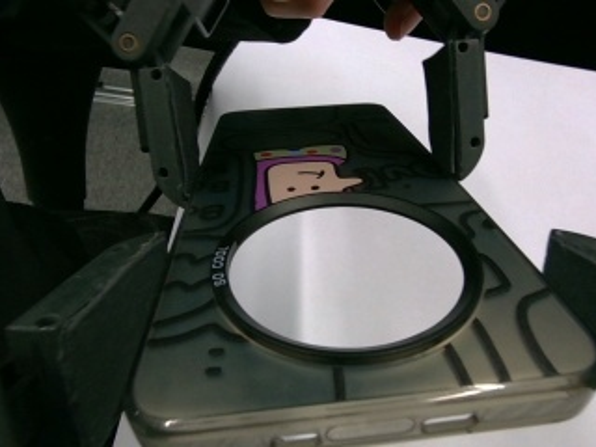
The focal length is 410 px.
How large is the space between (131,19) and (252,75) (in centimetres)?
28.8

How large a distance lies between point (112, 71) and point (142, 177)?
1.837 ft

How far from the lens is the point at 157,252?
0.088 m

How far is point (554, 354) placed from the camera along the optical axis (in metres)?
0.062

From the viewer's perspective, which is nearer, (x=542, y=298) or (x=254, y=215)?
(x=542, y=298)

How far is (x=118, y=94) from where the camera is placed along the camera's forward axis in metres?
1.385

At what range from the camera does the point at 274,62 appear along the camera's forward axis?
0.409 metres

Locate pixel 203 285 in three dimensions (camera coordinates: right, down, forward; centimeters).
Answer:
(-1.8, 1.2, 8.0)

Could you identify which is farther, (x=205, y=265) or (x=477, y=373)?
(x=205, y=265)

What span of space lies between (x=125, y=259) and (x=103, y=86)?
1535 mm

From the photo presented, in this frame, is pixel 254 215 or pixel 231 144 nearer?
pixel 254 215

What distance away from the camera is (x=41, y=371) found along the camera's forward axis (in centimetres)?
6.0

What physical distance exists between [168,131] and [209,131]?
0.214m

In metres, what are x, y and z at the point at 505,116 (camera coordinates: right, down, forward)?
(0.222, -0.114, 0.419)

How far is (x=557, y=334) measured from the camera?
0.065m

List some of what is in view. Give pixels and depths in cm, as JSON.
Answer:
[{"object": "case", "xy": [485, 336], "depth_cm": 6.6}]

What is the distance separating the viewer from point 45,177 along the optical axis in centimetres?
47.3

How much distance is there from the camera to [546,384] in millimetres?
59
